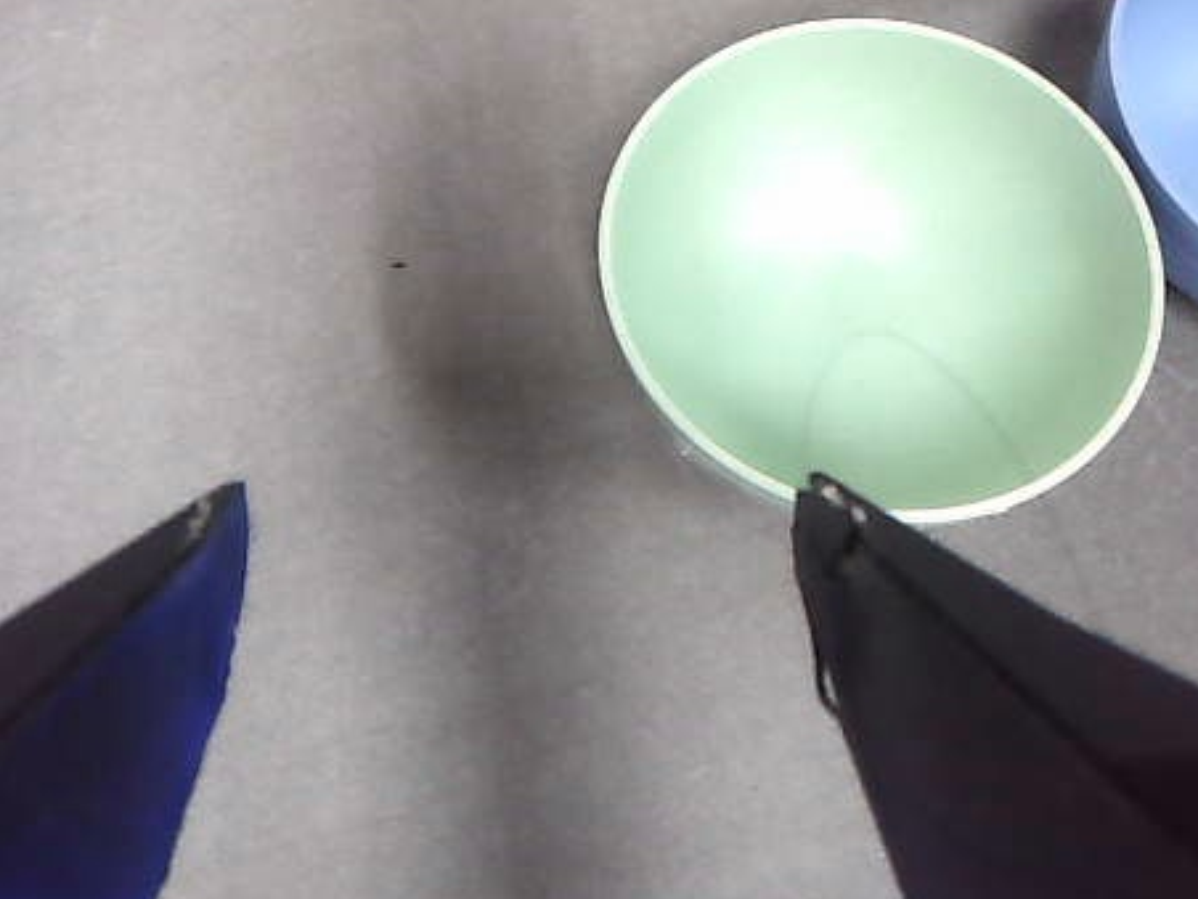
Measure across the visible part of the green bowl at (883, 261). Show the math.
Physical span ≈ 14.7 cm
Opposite edges: (600, 218), (1162, 317)
Span in pixels = sqrt((1162 - 600)^2 + (317 - 218)^2) = 571 px
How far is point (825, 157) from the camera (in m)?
0.40
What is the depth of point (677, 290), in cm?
37.4
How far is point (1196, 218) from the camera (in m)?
0.34
